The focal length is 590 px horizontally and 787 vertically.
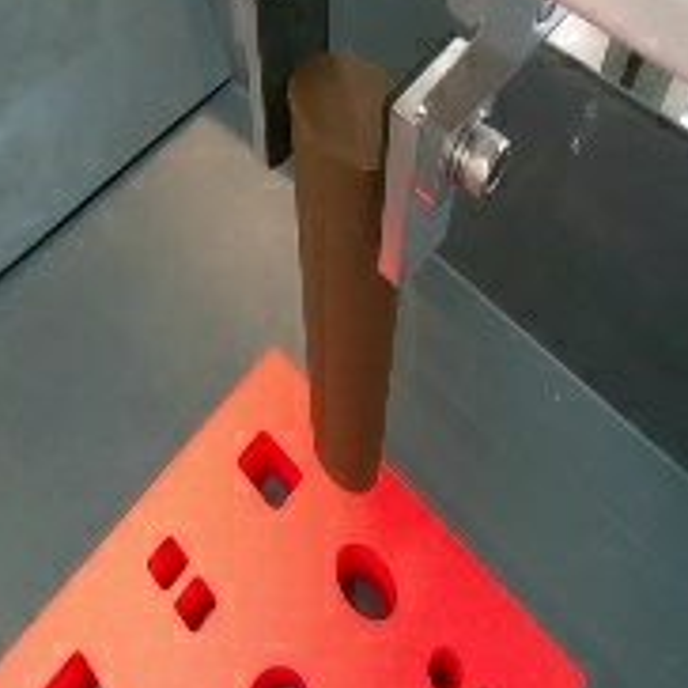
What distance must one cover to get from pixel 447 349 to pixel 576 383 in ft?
0.31

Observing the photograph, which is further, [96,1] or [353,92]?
[96,1]

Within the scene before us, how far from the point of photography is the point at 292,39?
0.14 metres

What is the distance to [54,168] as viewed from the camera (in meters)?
0.49

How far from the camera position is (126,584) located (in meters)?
0.33

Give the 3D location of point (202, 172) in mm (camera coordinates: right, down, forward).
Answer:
(-130, -118, 528)

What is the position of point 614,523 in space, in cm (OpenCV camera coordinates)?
(17.8, 8.9, 40.1)

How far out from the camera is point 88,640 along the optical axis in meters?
0.32

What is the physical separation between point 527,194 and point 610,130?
0.07m

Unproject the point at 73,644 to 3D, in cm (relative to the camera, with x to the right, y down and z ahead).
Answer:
(-14.6, 12.2, 31.5)

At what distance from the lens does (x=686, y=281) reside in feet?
1.14

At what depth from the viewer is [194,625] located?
349 millimetres

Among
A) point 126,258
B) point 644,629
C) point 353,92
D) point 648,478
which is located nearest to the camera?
point 353,92

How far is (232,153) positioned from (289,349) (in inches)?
6.81

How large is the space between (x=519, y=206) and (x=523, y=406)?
109 millimetres

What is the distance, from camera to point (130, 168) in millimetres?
529

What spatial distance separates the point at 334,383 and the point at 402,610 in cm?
16.9

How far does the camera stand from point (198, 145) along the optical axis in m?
0.54

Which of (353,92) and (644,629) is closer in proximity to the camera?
(353,92)

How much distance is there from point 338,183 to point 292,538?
236 millimetres

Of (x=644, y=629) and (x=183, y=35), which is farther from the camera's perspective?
(x=183, y=35)

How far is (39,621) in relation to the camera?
1.047 feet

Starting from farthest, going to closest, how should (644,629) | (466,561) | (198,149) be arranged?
(198,149)
(644,629)
(466,561)
